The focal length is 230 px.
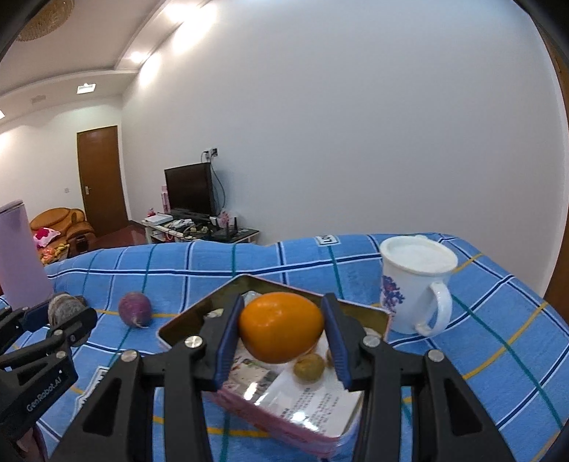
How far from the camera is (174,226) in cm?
186.9

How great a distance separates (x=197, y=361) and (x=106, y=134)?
4.950 m

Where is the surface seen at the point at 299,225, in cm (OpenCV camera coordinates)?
(9.8, -3.4, 147.4)

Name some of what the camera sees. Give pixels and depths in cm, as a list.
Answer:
- tin (185,321): 21.9 cm
- round purple fruit (135,308): 23.4 cm
- white mug (415,282): 19.7 cm

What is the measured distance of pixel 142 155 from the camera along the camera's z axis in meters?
2.738

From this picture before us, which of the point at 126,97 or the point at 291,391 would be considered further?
the point at 126,97

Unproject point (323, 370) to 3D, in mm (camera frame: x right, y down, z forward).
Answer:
(36, 127, 176)

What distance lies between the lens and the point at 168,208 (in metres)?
2.305

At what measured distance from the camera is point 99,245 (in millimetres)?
2867

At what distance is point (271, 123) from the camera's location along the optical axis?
137.4cm

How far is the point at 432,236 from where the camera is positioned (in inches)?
14.25

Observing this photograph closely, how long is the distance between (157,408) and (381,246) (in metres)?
0.296

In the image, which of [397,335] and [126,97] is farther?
[126,97]

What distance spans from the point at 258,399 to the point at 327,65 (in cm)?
145.2

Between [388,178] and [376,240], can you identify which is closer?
[376,240]

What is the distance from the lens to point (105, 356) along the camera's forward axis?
0.181m

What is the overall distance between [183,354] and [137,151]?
3.833 meters

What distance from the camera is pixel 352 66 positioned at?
0.957m
